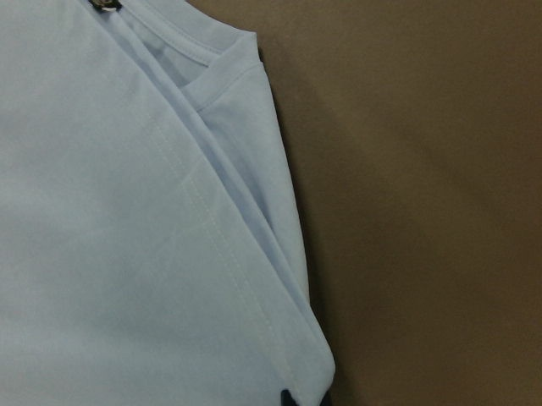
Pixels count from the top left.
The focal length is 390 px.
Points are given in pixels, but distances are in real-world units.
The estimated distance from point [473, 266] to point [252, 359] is 4.4 in.
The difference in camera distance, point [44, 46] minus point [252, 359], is 1.9 in.
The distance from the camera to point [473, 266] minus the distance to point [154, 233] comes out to -1.3 in.
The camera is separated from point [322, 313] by 7.6 in.
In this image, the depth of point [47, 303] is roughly 8.8 in.
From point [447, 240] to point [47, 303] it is 8.6 in.
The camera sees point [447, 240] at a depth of 7.3 in.
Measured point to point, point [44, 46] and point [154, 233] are 5.4 in apart.
